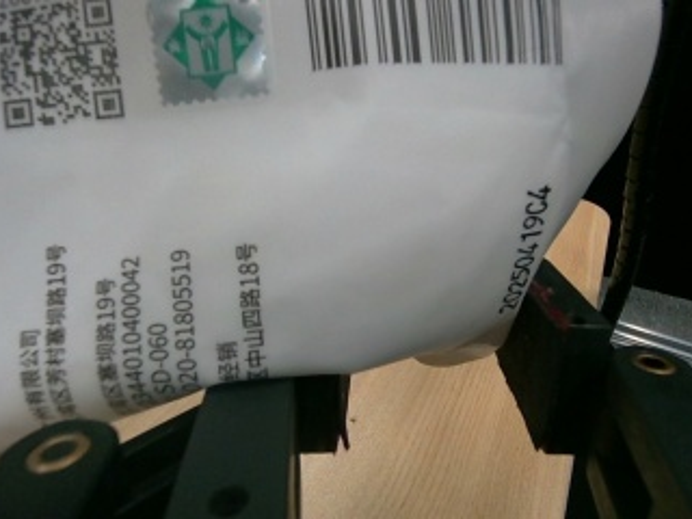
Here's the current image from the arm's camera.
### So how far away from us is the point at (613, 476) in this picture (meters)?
approx. 0.066 m

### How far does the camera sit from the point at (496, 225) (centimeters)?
approx. 5.9 cm

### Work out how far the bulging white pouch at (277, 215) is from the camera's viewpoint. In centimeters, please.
approx. 5.6 cm

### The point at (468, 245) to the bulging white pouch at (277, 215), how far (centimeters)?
approx. 2.4 cm

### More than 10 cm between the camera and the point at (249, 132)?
no

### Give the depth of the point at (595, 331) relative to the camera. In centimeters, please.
approx. 6.4 cm

